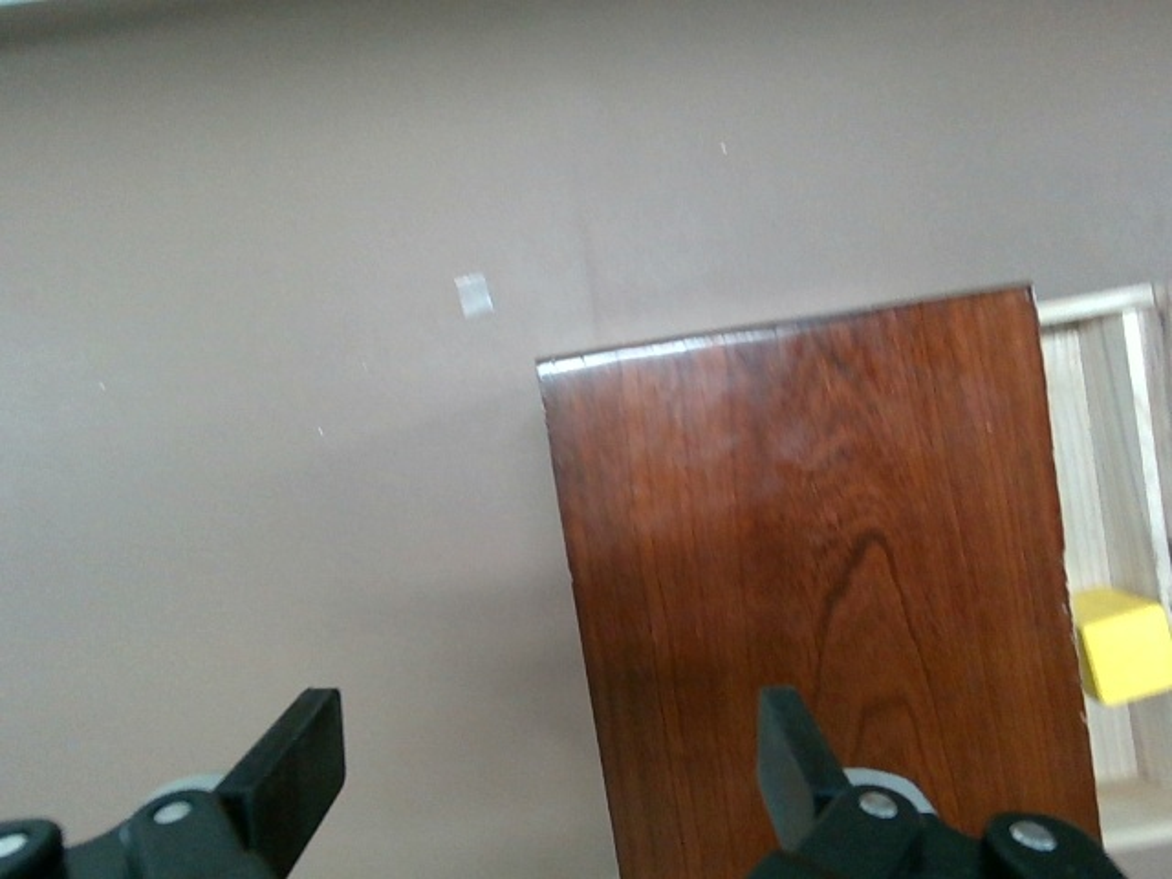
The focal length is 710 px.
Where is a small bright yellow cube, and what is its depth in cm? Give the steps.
Location: (1125, 640)
Endpoints: (1117, 589), (1132, 700)
Span in pixels = sqrt((1132 - 1117)**2 + (700 - 589)**2) = 112 px
Real span ~ 6.5 cm
Distance = focal length * real span / span in pixels = 710 * 6.5 / 112 = 41.2 cm
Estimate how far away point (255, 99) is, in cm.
56.2
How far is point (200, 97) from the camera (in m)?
0.562
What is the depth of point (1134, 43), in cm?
55.1
